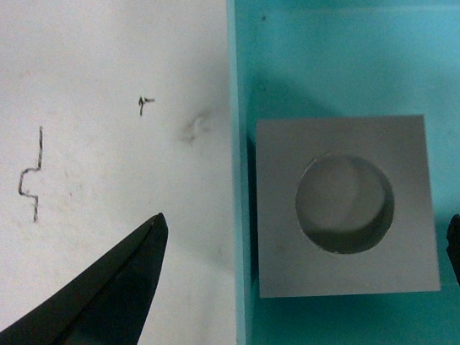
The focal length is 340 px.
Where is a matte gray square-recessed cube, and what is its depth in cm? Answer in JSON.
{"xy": [346, 226], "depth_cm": 17.5}
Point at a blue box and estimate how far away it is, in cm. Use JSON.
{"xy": [351, 28], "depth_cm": 26.3}
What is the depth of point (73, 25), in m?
0.269
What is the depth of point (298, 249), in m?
0.164
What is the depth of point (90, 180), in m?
0.251
